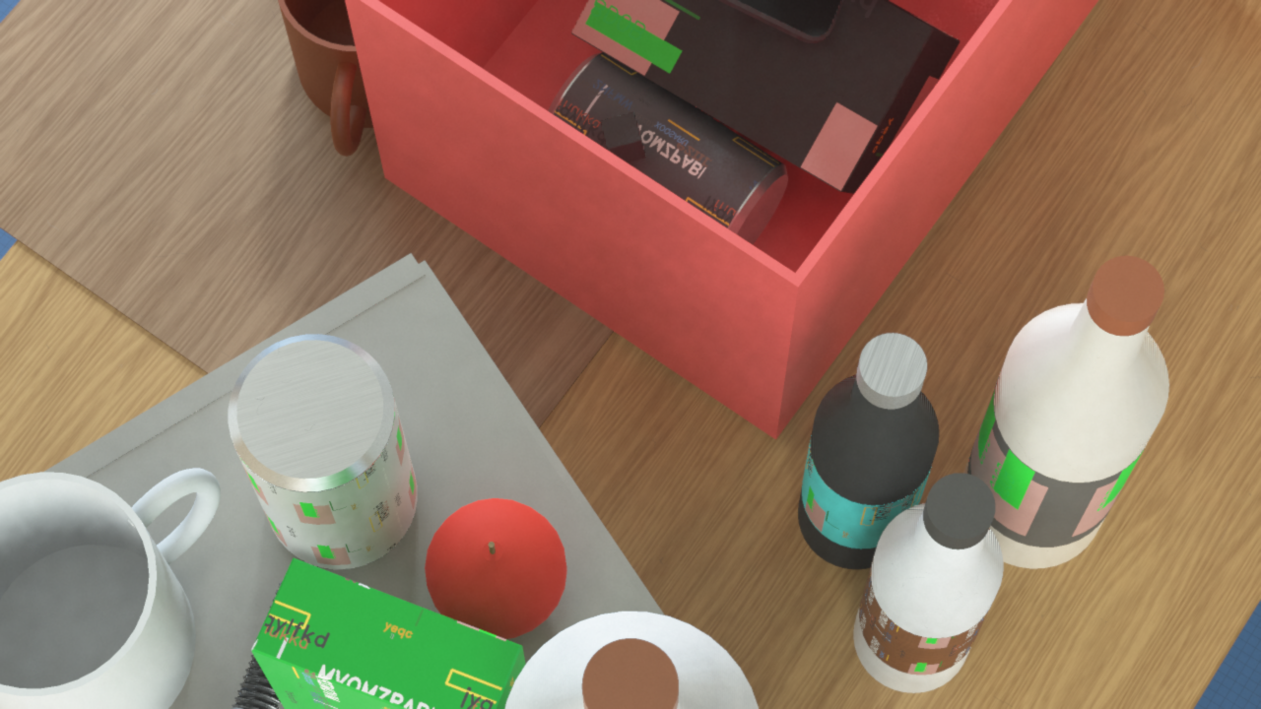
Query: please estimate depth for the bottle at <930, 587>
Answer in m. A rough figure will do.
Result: approximately 1.2 m
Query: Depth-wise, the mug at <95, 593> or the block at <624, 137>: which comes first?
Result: the mug
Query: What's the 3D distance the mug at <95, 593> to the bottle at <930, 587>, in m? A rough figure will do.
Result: approximately 0.4 m
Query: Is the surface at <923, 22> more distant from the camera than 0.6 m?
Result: yes
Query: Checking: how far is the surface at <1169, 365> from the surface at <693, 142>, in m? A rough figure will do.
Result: approximately 0.3 m
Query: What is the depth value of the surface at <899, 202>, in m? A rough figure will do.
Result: approximately 1.3 m
